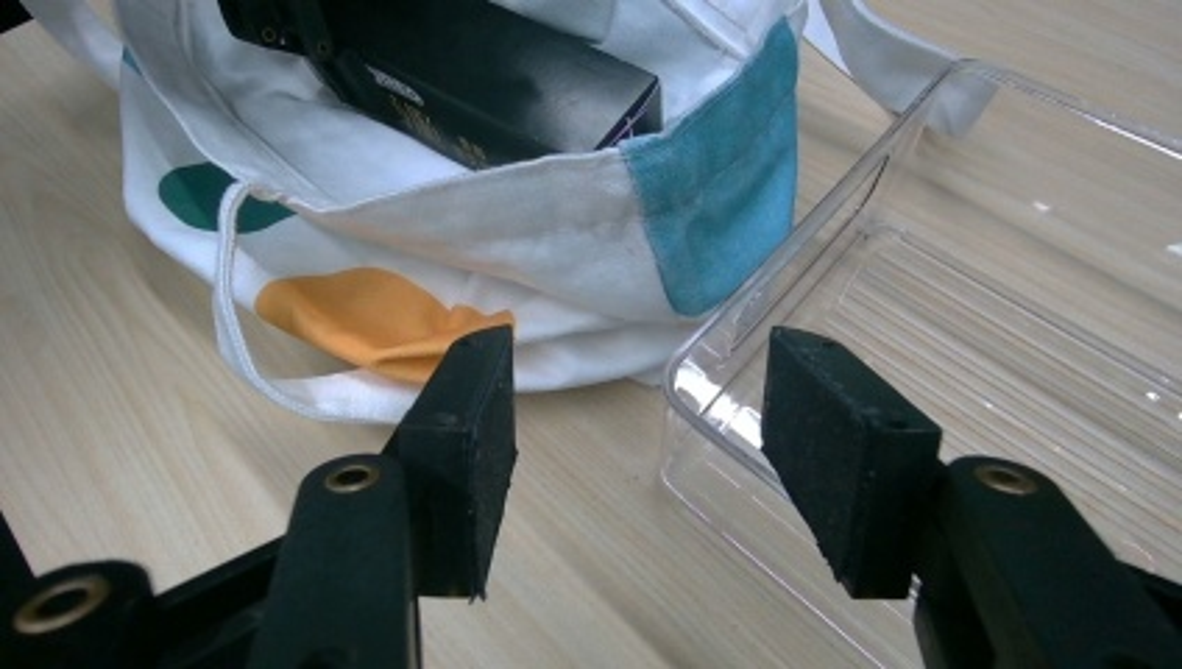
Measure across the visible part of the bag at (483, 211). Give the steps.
True size ≈ 24.9 cm
Opposite edges: (129, 211), (790, 211)
Size in pixels = 790 − 129 = 661 px
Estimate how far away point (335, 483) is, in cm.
6.9
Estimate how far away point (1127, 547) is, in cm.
18.9
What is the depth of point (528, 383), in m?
0.206
